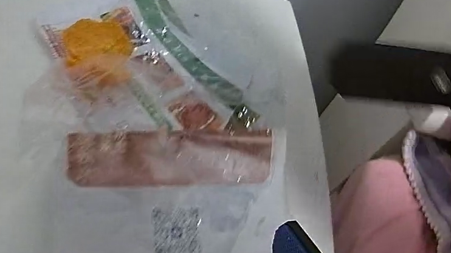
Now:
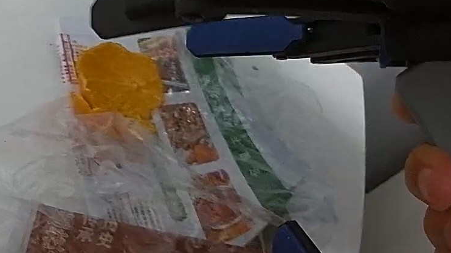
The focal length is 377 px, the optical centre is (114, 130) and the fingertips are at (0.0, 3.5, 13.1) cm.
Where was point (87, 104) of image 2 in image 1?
[78, 67]
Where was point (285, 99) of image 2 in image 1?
[226, 31]
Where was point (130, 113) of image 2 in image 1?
[110, 66]
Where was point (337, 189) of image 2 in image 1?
[284, 82]
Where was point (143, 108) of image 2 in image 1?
[118, 60]
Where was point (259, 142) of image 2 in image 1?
[212, 64]
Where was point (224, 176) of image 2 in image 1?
[191, 93]
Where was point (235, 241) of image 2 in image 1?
[213, 131]
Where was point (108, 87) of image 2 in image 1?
[89, 52]
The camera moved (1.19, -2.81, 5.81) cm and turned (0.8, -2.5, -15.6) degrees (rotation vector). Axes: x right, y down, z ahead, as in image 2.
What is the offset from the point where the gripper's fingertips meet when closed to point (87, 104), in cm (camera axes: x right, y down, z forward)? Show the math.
Same point in image 1: (78, 67)
Lens distortion: small
Corrected for the turn = (78, 67) rotated by (-0.8, 2.5, 15.6) degrees = (112, 67)
Disparity in y = 67 - 104 = -37 px
Pixels from centre = 67 - 130 = -63 px
Depth = (focal length * move down - pixels from centre * move ahead) / disparity = (377 * (-2.81) - (-63) * 5.81) / (-37) = (-1059.37 - (-366.03)) / (-37) = -693.34 / (-37) = 18.7 cm
Right of the camera = (x - centre x) * depth / focal length = (87 - 114) * 18.7 / 377 = -1.3 cm
Down from the camera = (y - centre y) * depth / focal length = (104 - 130) * 18.7 / 377 = -1.3 cm
Offset = (right, down, depth) - fingertips = (-1.3, -1.3, 18.7) - (0.0, 3.5, 13.1) = (-1.3, -4.8, 5.6) cm
If I closed now, would that point be between the fingertips? no
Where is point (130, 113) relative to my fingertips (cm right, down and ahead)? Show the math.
Same point in image 1: (110, 66)
Lens distortion: small
Corrected for the turn = (110, 66) rotated by (-0.8, 2.5, 15.6) degrees = (143, 75)
Disparity in y = 75 - 113 = -38 px
Pixels from centre = 75 - 130 = -55 px
Depth = (focal length * move down - pixels from centre * move ahead) / disparity = (377 * (-2.81) - (-55) * 5.81) / (-38) = (-1059.37 - (-319.55)) / (-38) = -739.82 / (-38) = 19.5 cm
Right of the camera = (x - centre x) * depth / focal length = (130 - 114) * 19.5 / 377 = 0.8 cm
Down from the camera = (y - centre y) * depth / focal length = (113 - 130) * 19.5 / 377 = -0.9 cm
Offset = (right, down, depth) - fingertips = (0.8, -0.9, 19.5) - (0.0, 3.5, 13.1) = (0.8, -4.4, 6.4) cm
If I closed now, would that point be between the fingertips? no
